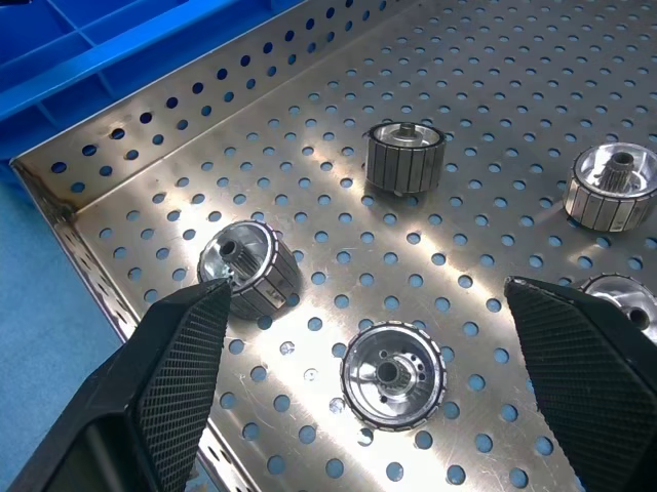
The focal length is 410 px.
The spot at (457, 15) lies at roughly 28.2 centimeters from the camera.
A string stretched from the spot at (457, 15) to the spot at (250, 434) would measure 29.4 centimeters.
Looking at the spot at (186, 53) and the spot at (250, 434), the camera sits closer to the spot at (250, 434).
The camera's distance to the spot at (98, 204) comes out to 21.7 centimeters.
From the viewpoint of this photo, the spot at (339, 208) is 21.1 centimeters away.
